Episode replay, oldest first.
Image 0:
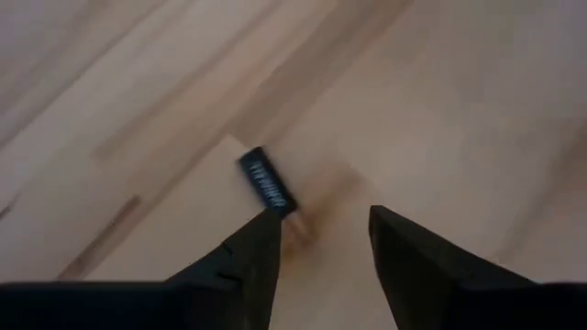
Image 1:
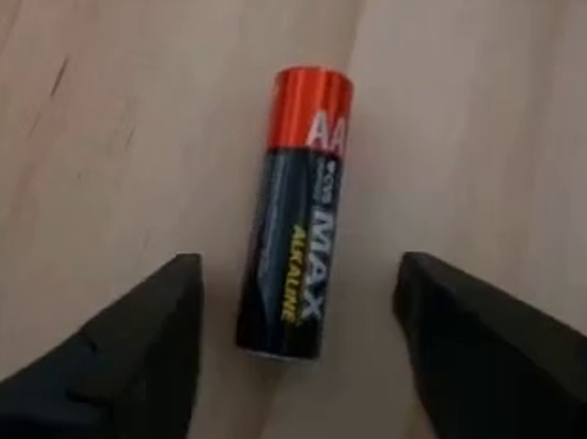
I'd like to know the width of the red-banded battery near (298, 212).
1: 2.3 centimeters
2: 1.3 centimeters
2
